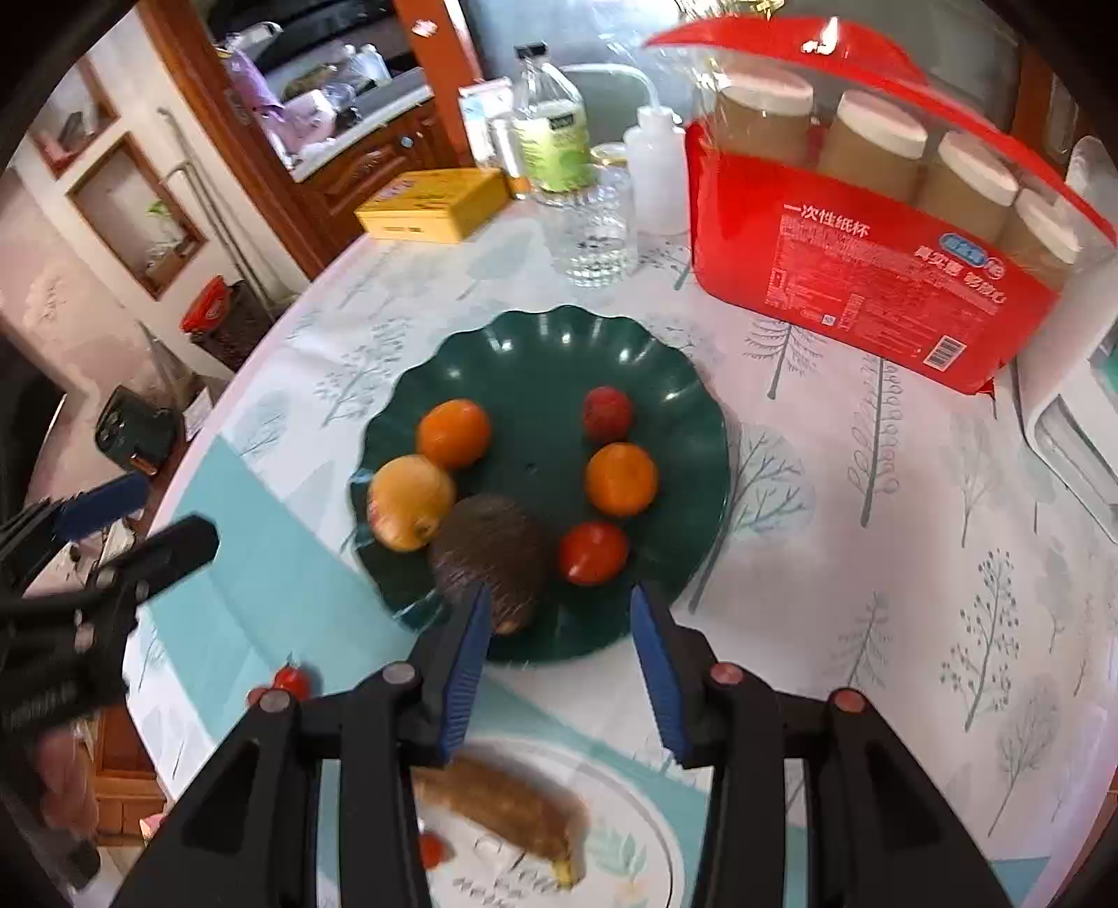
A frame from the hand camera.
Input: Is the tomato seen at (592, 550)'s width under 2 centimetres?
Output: no
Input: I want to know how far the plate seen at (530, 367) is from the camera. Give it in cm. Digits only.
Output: 30
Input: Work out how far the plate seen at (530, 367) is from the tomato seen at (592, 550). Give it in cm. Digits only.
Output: 15
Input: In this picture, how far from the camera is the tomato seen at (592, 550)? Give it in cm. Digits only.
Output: 22
